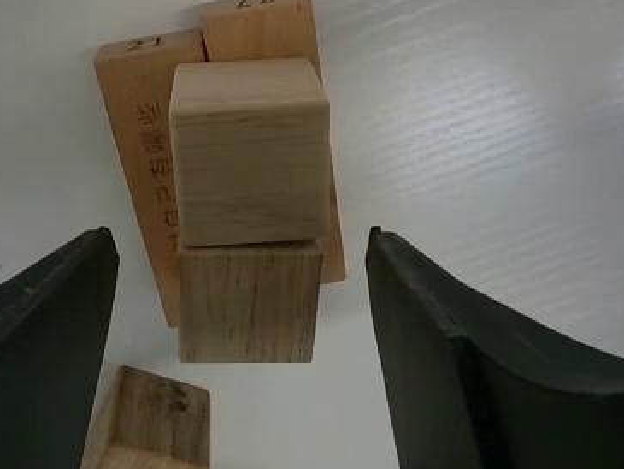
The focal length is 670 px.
(1) The tan block seen at (248, 295) width (centimeters)?
Solution: 2.8 cm
